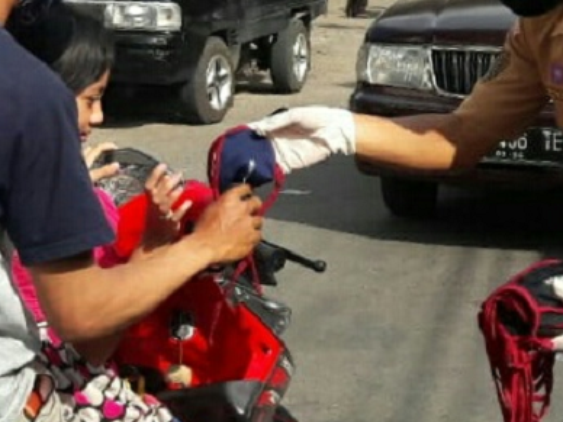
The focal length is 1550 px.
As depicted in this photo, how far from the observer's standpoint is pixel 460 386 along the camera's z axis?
19.2ft

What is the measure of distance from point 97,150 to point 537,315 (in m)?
1.43

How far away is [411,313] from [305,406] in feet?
4.34

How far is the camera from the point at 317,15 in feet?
48.5

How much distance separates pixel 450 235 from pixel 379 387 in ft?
8.50

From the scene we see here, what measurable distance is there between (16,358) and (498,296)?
0.82 metres

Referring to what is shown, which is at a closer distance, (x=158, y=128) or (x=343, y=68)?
(x=158, y=128)

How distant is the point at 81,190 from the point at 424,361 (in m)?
3.93

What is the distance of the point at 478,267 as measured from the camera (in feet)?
25.0

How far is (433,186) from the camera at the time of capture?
8566mm

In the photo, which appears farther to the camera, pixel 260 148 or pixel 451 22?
pixel 451 22

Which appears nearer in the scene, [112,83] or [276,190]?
[276,190]

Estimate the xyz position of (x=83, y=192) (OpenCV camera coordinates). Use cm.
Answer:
(-30, -3, 238)

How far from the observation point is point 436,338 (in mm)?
6458

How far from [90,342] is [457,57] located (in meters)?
5.48

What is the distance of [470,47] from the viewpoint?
7.88m

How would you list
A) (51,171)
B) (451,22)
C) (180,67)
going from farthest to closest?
1. (180,67)
2. (451,22)
3. (51,171)

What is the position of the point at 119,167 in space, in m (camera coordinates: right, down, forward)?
(-0.37, -0.10, 3.53)

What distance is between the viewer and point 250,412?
3.14m

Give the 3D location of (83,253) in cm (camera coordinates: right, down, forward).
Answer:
(-30, 6, 238)

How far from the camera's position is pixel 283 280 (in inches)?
290

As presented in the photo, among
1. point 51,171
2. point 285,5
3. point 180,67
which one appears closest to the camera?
point 51,171

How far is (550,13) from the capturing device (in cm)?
299
